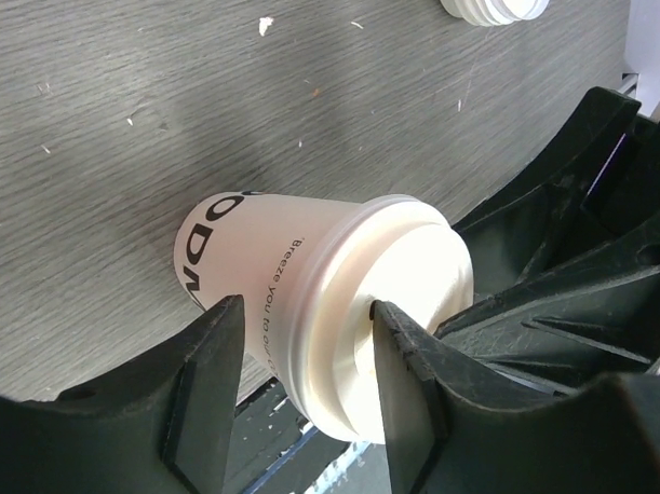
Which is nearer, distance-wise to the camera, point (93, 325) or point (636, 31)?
point (93, 325)

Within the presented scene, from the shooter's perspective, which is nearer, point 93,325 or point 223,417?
point 223,417

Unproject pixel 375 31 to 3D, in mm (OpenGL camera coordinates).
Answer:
(27, 128, -279)

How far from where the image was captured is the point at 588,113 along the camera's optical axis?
201 mm

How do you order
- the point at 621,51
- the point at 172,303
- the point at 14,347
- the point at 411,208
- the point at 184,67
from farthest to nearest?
the point at 621,51 → the point at 172,303 → the point at 184,67 → the point at 14,347 → the point at 411,208

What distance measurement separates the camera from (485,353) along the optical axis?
17.7 cm

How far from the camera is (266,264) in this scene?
16.0 cm

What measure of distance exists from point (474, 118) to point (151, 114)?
267 mm

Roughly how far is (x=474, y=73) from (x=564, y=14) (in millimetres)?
159

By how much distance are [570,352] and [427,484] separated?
0.131m

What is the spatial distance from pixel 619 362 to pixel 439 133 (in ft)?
0.698

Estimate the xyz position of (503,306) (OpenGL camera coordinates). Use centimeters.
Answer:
(6.2, -2.1, -16.8)

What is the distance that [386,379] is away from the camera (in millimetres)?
116

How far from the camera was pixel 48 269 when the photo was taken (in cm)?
18.5

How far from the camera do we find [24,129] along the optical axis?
16.7cm

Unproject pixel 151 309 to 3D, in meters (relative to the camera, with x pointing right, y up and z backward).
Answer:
(-0.086, -0.030, -0.222)

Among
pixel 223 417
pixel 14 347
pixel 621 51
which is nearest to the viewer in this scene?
pixel 223 417

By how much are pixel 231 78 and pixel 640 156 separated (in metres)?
0.179

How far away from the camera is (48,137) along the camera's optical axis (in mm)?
173

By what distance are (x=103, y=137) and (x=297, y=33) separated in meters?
0.113

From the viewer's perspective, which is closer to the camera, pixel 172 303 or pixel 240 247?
pixel 240 247

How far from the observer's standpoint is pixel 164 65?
0.198m

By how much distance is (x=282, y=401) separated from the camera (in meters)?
0.304
